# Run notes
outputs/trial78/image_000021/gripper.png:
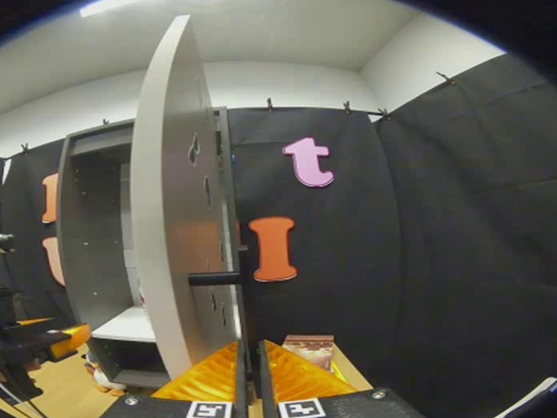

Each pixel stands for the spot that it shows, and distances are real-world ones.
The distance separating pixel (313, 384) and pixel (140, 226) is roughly 11.8 centimetres.
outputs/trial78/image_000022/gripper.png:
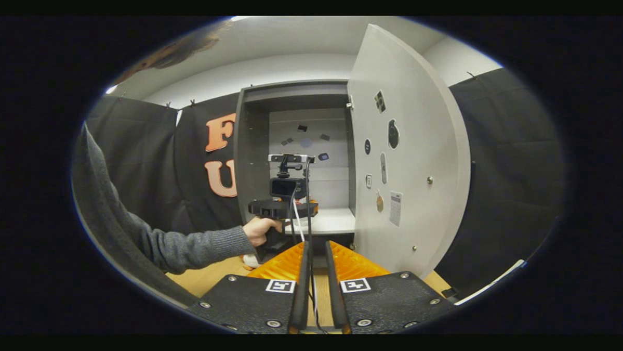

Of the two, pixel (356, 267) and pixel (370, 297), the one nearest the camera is pixel (370, 297).
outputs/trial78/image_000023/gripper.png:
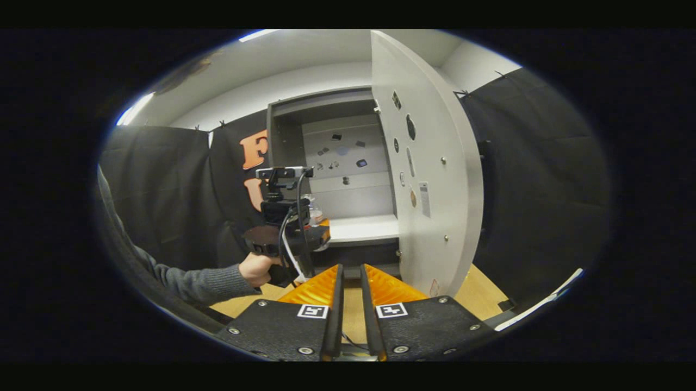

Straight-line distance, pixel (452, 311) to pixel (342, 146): 98.4 centimetres.
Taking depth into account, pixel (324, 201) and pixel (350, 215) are 18.2 centimetres apart.
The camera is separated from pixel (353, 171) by 98.0 centimetres.
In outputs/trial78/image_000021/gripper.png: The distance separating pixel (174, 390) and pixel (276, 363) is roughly 5.4 centimetres.
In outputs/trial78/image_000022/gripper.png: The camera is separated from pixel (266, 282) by 7.0 centimetres.
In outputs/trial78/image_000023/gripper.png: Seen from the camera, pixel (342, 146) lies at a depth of 94.8 centimetres.
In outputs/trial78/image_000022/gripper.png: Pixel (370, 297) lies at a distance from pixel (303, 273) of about 5.1 centimetres.
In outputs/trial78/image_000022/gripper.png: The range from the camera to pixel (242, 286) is 6.2 centimetres.
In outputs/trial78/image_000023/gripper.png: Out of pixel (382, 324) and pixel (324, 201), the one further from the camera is pixel (324, 201).
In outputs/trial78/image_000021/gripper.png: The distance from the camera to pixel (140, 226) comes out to 11.4 centimetres.
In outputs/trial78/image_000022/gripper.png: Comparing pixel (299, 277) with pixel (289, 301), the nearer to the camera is pixel (289, 301).
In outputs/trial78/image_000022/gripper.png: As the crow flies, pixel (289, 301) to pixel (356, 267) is 5.1 centimetres.
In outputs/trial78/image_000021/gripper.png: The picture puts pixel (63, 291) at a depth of 73.1 centimetres.
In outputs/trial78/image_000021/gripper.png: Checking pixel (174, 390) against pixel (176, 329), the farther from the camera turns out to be pixel (176, 329).
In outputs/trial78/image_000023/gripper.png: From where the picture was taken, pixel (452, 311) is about 5.9 centimetres away.
